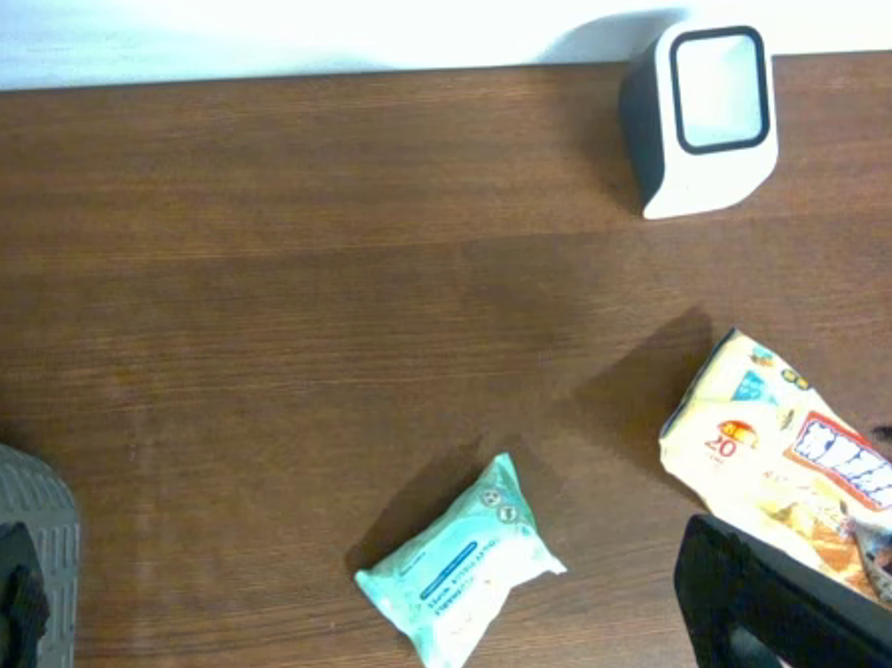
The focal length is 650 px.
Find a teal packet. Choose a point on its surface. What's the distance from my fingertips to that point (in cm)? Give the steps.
Where the fingertips would meet: pixel (358, 556), depth ≈ 9.5 cm
Teal packet: pixel (438, 587), depth ≈ 41.6 cm
Forward = object depth − fingertip depth = 41.6 − 9.5 = 32.1 cm
Right of the fingertips ≈ 4.8 cm
Down from the fingertips ≈ 13.4 cm
Straight-line distance = √(forward² + right² + down²) = √(32.1² + 4.8² + 13.4²) = 35.1 cm
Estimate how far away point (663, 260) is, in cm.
50.7
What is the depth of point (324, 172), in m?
0.503
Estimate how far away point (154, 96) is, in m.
0.508
